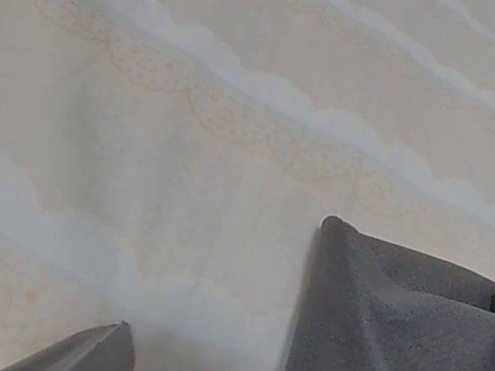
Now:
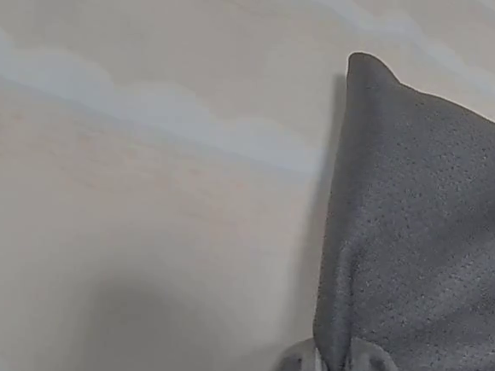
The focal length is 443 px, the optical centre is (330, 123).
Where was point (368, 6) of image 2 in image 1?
out of view
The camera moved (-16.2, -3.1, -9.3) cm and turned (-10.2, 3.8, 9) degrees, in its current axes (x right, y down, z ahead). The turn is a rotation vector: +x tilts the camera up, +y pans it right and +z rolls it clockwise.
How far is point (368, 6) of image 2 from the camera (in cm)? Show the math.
Match in image 1: out of view, so can't triangulate
Depth ≈ 19.0 cm
